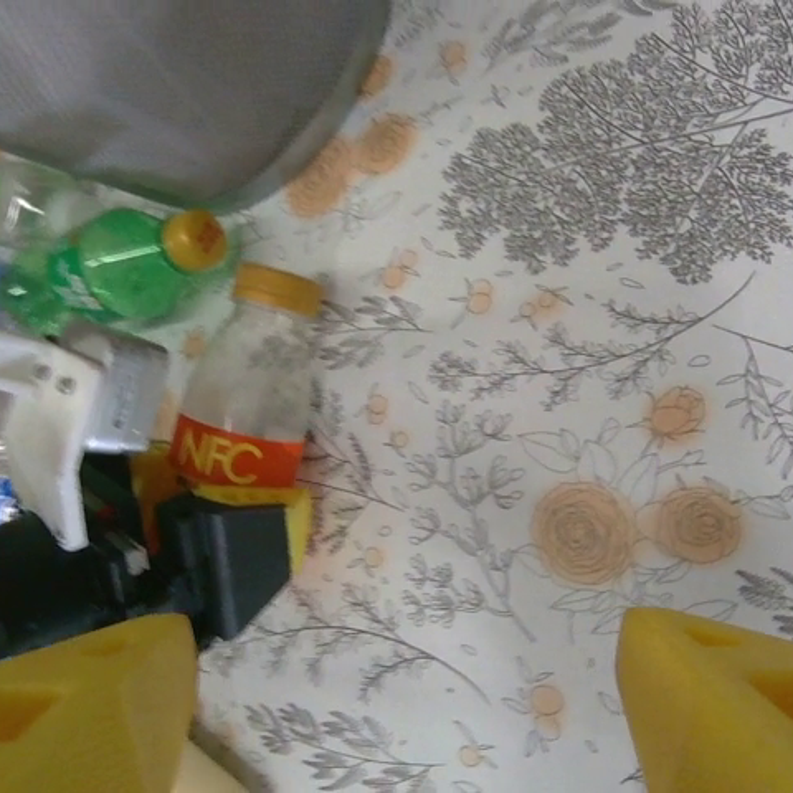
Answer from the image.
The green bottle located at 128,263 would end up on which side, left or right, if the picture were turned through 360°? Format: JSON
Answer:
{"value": "left"}
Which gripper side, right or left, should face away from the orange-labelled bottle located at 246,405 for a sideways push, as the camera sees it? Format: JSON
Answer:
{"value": "right"}
